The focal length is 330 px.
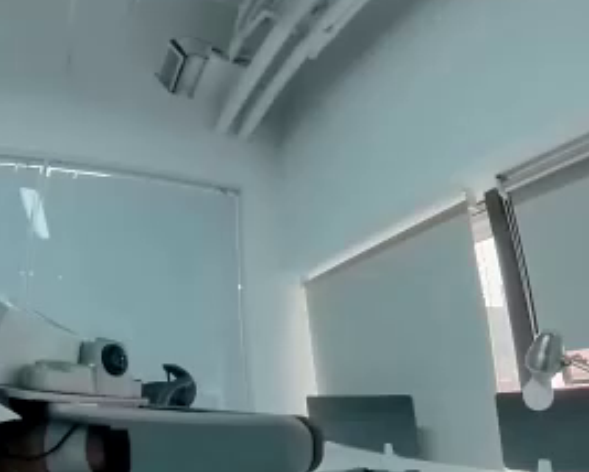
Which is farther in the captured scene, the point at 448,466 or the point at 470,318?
the point at 470,318

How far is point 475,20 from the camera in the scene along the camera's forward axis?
1176mm

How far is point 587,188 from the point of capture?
835 millimetres

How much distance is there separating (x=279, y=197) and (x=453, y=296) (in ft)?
4.91

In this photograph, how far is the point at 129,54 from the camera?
7.555ft

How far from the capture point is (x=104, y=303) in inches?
68.62

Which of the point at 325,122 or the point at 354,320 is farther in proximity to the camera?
the point at 325,122

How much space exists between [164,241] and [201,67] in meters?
1.13

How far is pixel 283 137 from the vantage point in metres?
2.50

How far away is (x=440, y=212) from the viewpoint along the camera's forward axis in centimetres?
130.8

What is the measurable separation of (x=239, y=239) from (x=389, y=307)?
1.09 metres

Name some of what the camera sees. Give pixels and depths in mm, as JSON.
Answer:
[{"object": "lamp", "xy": [548, 358], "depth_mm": 359}]

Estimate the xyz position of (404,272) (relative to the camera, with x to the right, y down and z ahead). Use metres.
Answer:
(0.486, 0.153, 1.423)

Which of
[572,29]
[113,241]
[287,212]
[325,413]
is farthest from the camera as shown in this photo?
[287,212]

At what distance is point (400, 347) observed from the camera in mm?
1356

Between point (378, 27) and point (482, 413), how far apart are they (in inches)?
78.21

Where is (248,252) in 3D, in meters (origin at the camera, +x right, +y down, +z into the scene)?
(-0.294, 0.100, 2.160)

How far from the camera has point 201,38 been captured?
228.9 centimetres
